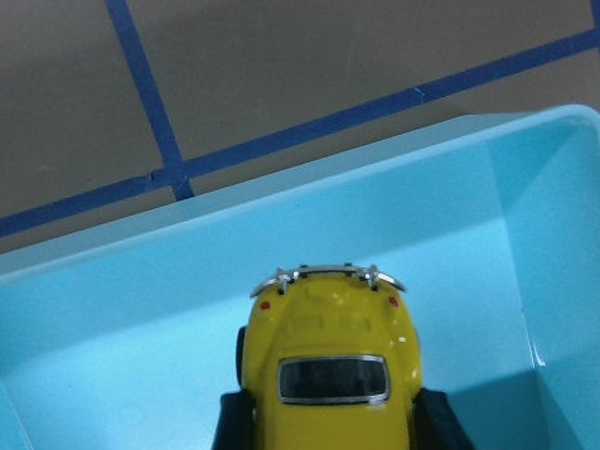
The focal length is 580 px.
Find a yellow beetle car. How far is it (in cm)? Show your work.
Pixel: (328, 346)
Endpoints: (248, 390), (417, 390)
Size in the image = 417 - 248 = 169 px
True size ≈ 4.3 cm
Distance = focal length × true size / size in the image = 580 × 4.3 / 169 = 14.8 cm
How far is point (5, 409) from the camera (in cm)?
33.2
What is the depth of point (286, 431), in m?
0.134
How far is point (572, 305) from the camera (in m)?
0.280
